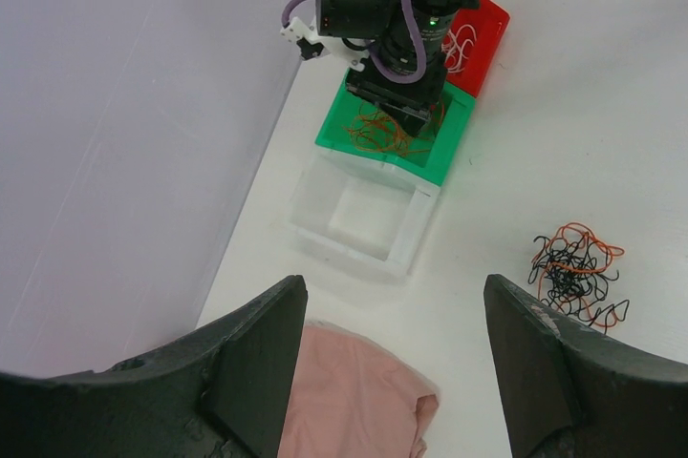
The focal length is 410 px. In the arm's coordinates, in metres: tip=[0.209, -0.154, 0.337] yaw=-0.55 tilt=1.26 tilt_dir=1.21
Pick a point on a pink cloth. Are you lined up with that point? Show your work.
Pink cloth: pixel (363, 405)
Spot straight below the gripper: (561, 338)
Gap right in the image ~ -0.224 m
Gap up in the image ~ -0.068 m
Image right, in the arm's axes = (cos(yaw), sin(yaw)) = (cos(-0.55), sin(-0.55)) = (0.853, -0.523)
Image up, in the arm's axes = (-sin(yaw), cos(yaw)) = (0.523, 0.853)
Move = gap right * image right + gap up * image up = -0.224 * (0.853, -0.523) + (-0.068) * (0.523, 0.853) = (-0.227, 0.059) m
New position = tip + move = (0.209, -0.154) + (-0.227, 0.059) = (-0.018, -0.095) m
Distance to move = sqrt((-0.227)**2 + 0.059**2) = 0.235 m
Lined up (within 0.02 m)? 0.235 >= 0.02, so no
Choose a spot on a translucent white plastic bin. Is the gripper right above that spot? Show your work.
Translucent white plastic bin: pixel (363, 204)
Spot straight below the gripper: (561, 338)
Gap right in the image ~ -0.244 m
Gap up in the image ~ 0.194 m
Image right, in the arm's axes = (cos(yaw), sin(yaw)) = (cos(-0.55), sin(-0.55)) = (0.853, -0.523)
Image up, in the arm's axes = (-sin(yaw), cos(yaw)) = (0.523, 0.853)
Move = gap right * image right + gap up * image up = -0.244 * (0.853, -0.523) + 0.194 * (0.523, 0.853) = (-0.107, 0.293) m
New position = tip + move = (0.209, -0.154) + (-0.107, 0.293) = (0.102, 0.139) m
Distance to move = sqrt((-0.107)**2 + 0.293**2) = 0.312 m
Lined up (within 0.02 m)? 0.312 >= 0.02, so no
